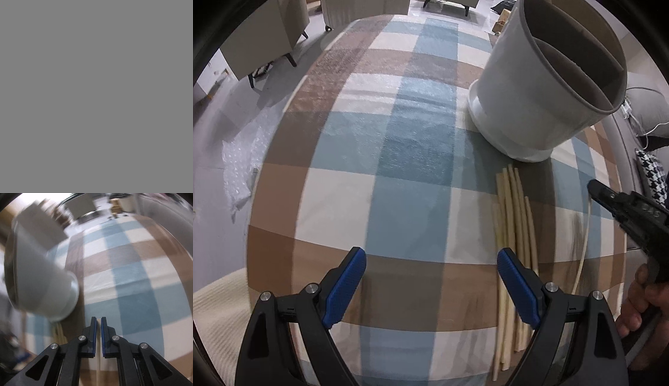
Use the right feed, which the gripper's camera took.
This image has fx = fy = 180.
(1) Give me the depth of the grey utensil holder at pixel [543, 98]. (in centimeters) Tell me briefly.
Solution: The range from the camera to the grey utensil holder at pixel [543, 98] is 8.8 centimeters.
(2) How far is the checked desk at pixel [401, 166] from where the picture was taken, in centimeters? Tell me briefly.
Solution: The distance from the camera to the checked desk at pixel [401, 166] is 14.9 centimeters.
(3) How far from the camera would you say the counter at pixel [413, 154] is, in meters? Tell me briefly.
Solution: The counter at pixel [413, 154] is at a depth of 0.153 meters.
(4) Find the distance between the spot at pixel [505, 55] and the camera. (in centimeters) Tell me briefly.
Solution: Along the camera's viewing axis, the spot at pixel [505, 55] is 8.8 centimeters out.
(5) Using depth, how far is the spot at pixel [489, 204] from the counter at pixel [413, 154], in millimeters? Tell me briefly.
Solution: Going straight from the spot at pixel [489, 204] to the counter at pixel [413, 154] covers 80 millimeters.
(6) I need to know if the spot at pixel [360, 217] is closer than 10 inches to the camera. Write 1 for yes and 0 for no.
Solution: 1
